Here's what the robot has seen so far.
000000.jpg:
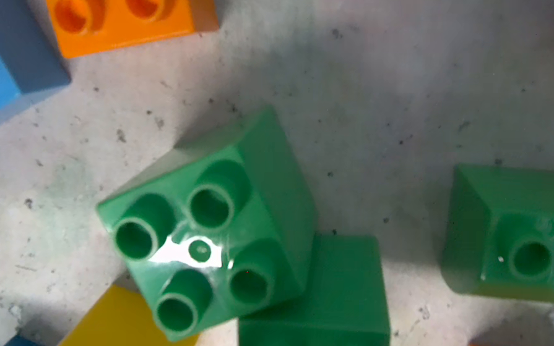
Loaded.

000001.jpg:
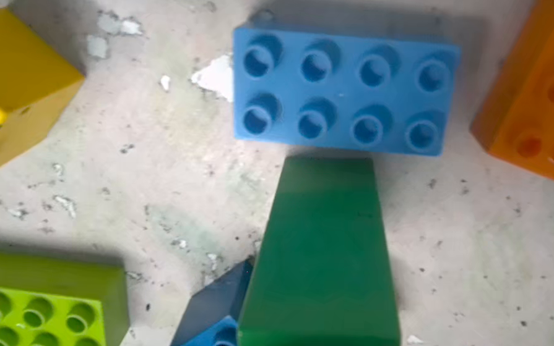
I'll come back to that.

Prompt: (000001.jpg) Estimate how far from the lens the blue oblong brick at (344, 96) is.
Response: 0.120 m

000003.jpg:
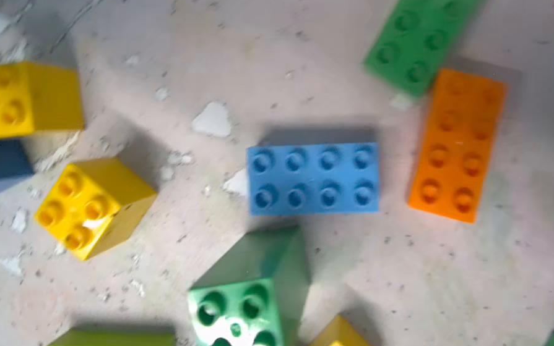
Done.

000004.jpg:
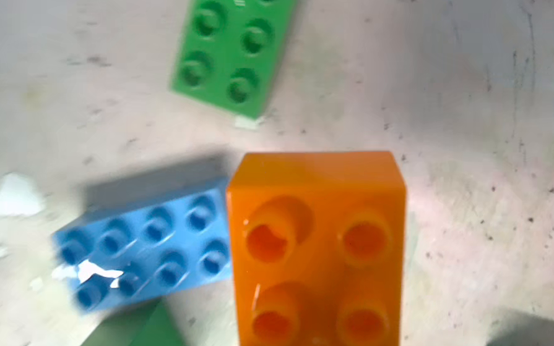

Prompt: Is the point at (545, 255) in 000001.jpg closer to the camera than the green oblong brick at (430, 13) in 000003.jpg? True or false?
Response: True

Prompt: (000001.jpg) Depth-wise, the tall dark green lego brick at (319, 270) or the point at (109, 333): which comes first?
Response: The tall dark green lego brick at (319, 270)

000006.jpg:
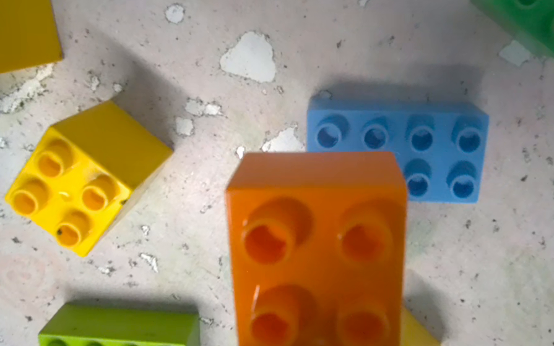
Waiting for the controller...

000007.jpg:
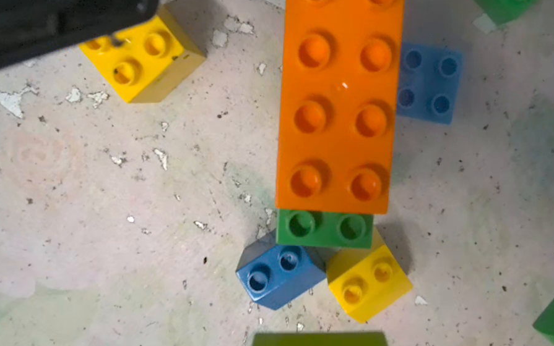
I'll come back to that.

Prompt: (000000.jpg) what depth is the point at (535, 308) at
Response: 0.118 m

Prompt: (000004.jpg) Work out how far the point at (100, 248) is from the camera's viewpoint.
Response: 0.158 m

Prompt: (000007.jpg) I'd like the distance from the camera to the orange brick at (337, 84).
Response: 0.109 m

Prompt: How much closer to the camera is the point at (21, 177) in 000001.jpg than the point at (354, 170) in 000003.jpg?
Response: 0.028 m

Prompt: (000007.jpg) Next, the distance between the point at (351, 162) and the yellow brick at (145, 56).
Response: 0.100 m

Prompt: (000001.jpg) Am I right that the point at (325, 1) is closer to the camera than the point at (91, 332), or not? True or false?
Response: True

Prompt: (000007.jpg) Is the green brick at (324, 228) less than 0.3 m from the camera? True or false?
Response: True

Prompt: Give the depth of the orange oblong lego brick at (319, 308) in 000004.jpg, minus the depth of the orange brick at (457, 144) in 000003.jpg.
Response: -0.111 m

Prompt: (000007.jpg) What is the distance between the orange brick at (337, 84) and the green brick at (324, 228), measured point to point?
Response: 0.045 m

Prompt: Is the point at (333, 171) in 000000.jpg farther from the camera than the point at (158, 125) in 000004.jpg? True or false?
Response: False

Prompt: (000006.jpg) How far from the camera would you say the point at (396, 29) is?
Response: 0.149 m

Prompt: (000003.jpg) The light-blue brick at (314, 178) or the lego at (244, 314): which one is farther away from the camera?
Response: The light-blue brick

